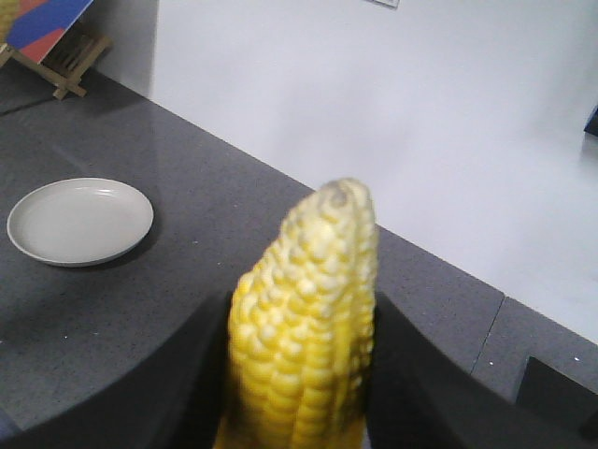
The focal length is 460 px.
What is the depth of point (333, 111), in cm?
83.3
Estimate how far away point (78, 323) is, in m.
0.593
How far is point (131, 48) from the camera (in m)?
1.068
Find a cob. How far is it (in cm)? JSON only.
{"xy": [302, 315], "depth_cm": 9.5}
